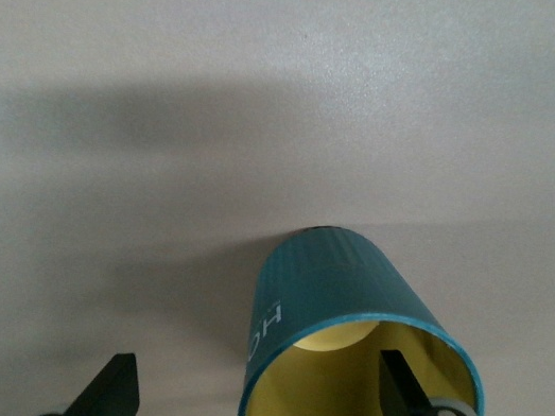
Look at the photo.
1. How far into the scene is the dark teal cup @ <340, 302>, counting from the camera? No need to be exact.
Approximately 137 millimetres.
